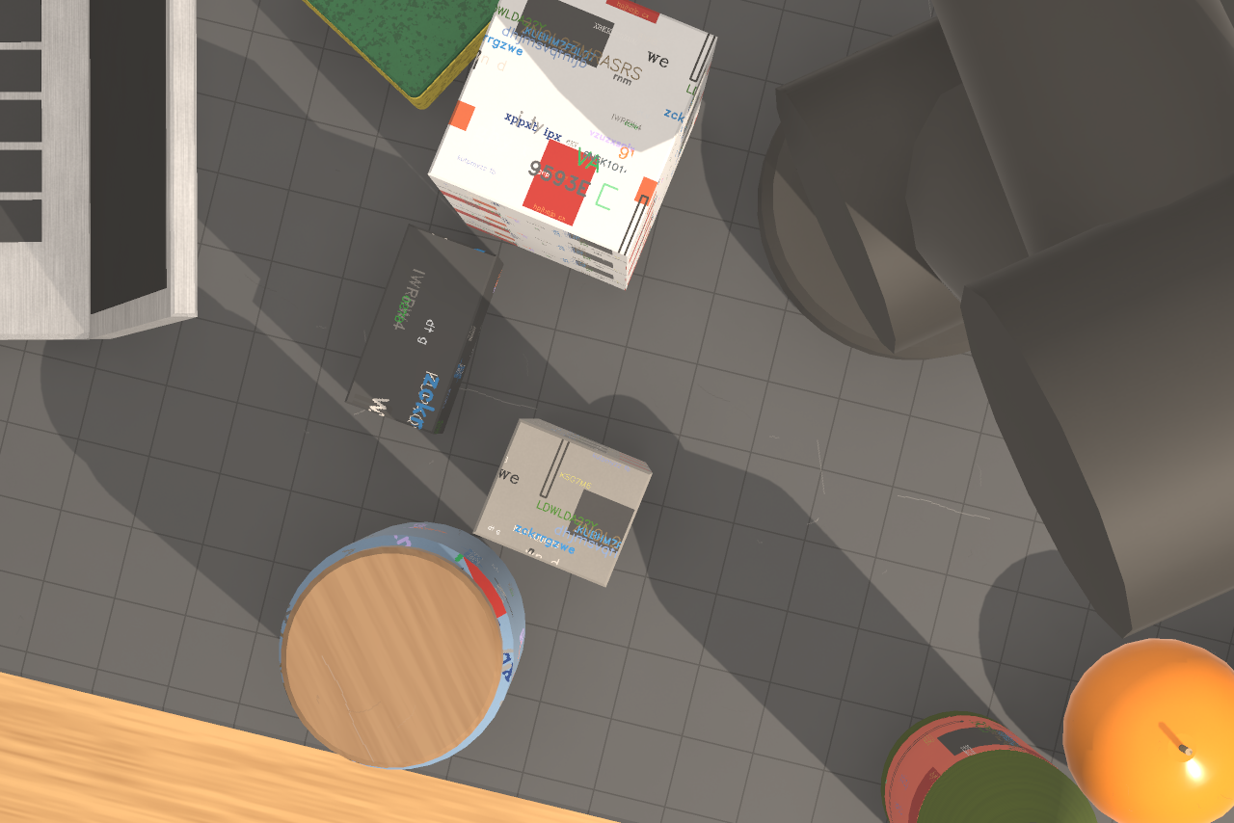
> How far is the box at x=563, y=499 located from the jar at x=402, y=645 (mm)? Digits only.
94
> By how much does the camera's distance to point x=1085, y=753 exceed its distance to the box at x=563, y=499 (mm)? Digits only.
138
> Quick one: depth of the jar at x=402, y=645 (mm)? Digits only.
804
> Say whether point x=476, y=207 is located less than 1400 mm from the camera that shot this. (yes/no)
yes
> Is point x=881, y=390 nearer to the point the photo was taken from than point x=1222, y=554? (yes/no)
no
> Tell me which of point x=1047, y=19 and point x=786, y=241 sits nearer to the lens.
point x=1047, y=19
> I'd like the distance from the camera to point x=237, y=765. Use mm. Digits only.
1683
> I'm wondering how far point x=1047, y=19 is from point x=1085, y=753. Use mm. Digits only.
358
